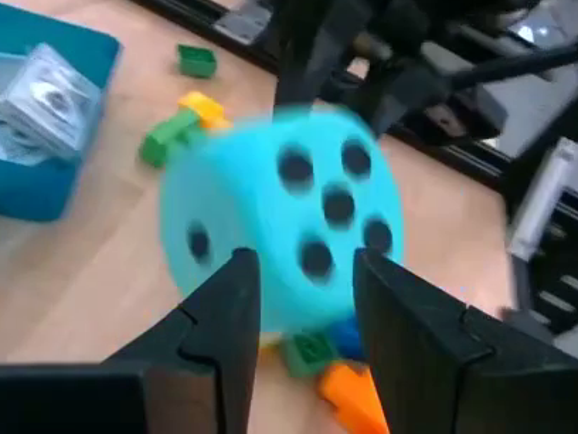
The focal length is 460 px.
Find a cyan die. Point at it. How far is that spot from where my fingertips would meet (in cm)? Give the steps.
Where the fingertips would meet: at (302, 263), depth ~ 11.0 cm
Cyan die: at (282, 190), depth ~ 16.1 cm
Forward = object depth - fingertip depth = 16.1 - 11.0 = 5.1 cm
Right of the fingertips ~ -0.2 cm
Down from the fingertips ~ -1.6 cm
Distance = sqrt(forward**2 + right**2 + down**2) = sqrt(5.1**2 + (-0.2)**2 + (-1.6)**2) = 5.3 cm
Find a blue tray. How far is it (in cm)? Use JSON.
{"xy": [12, 190], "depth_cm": 31.5}
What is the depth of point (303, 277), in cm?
15.8
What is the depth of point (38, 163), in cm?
36.0
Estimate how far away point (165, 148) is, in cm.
41.3
